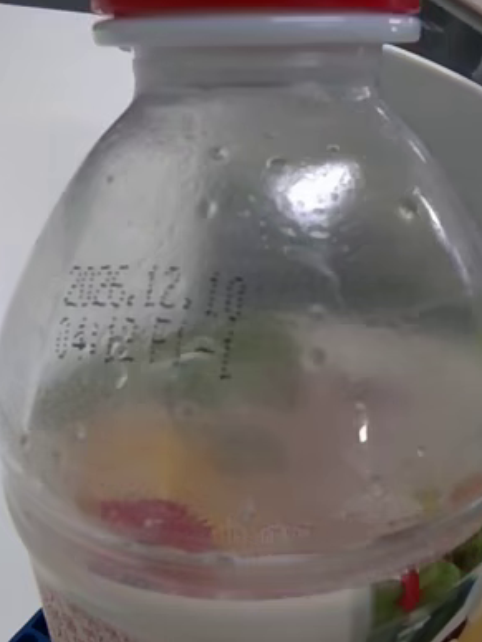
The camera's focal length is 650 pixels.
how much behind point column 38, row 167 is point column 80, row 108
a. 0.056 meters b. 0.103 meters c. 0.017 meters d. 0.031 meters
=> b
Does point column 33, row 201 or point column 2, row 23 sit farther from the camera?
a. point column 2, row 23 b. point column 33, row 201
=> a
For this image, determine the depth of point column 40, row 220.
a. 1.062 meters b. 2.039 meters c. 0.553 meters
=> c
